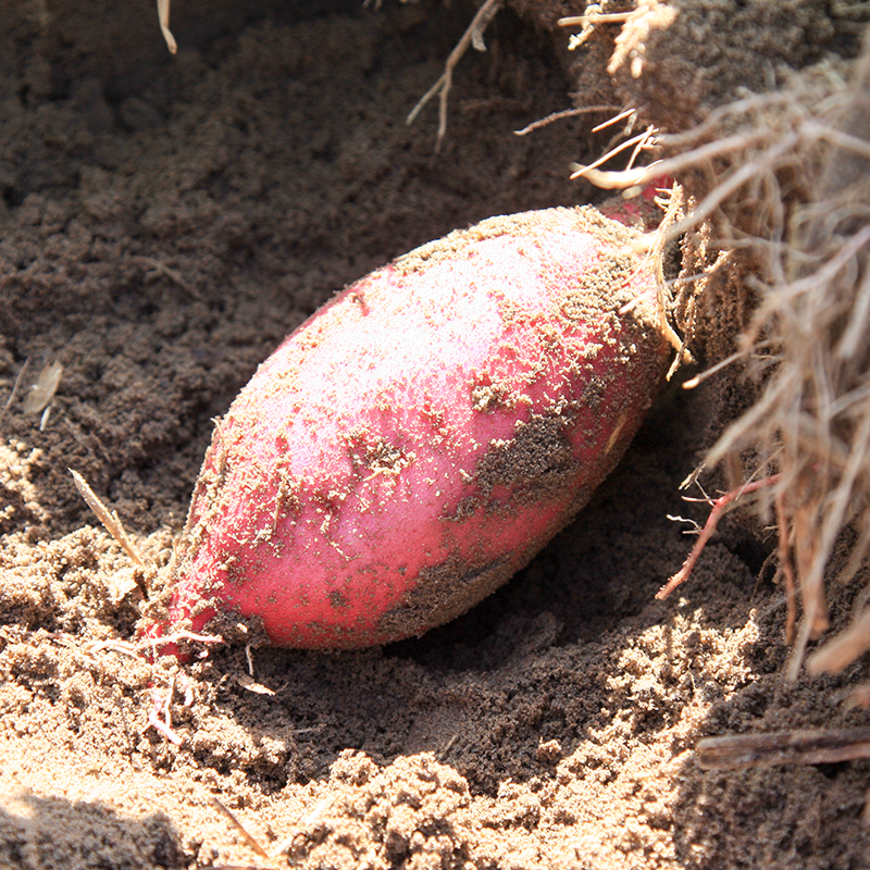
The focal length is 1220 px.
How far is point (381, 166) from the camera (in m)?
0.354
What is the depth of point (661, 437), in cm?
31.7
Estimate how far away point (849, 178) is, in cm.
22.1
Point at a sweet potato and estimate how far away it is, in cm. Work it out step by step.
Pixel: (423, 433)
Edge pixels: (149, 633), (641, 259)
Span in pixels = √((641 − 149)² + (633 − 259)²) = 618 px
Actual span ≈ 14.0 cm
Depth = focal length × actual span ÷ span in pixels = 1220 × 14.0 ÷ 618 = 27.6 cm
